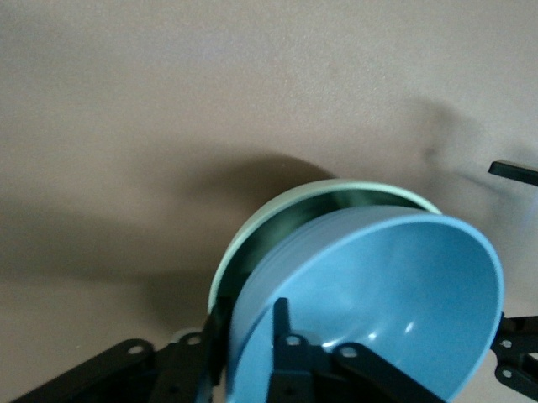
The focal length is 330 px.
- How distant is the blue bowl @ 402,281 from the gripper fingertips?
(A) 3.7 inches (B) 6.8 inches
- A
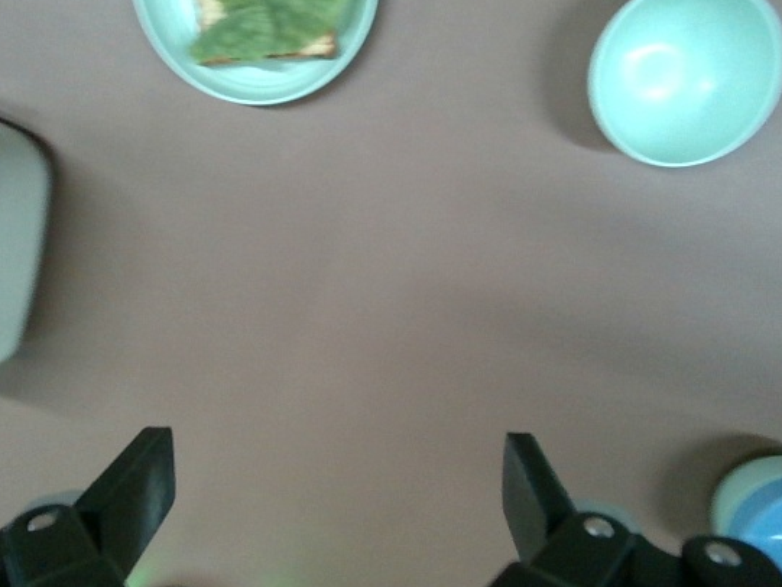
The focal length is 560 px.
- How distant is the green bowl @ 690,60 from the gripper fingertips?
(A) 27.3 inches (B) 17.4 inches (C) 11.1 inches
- B
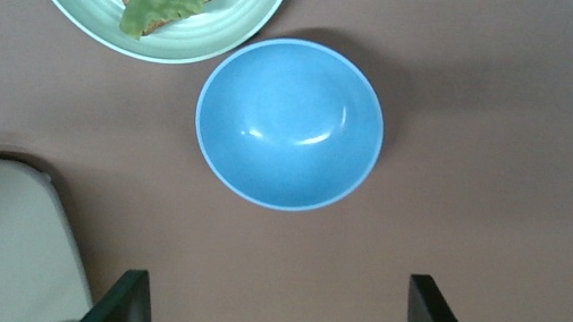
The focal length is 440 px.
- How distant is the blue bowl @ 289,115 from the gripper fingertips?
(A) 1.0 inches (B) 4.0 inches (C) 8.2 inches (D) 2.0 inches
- C
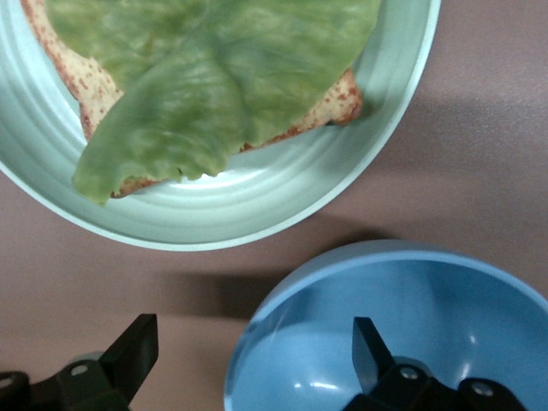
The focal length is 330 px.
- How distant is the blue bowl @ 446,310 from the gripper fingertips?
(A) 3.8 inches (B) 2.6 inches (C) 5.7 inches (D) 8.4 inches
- A
